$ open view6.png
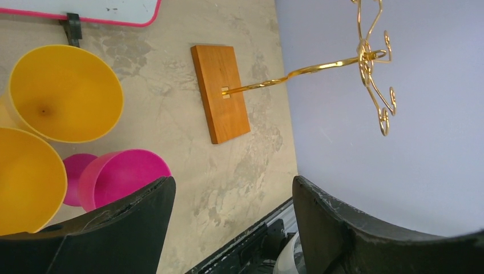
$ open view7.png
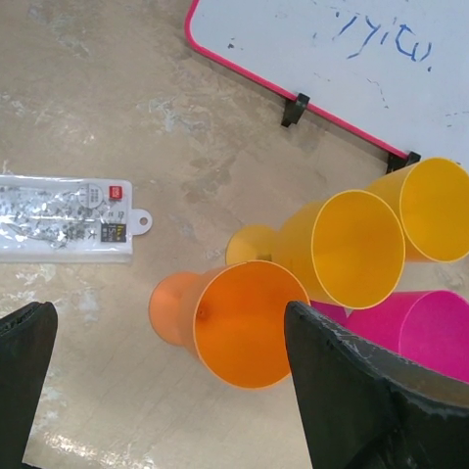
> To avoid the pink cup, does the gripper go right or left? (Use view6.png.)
right
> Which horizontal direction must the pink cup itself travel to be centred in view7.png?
left
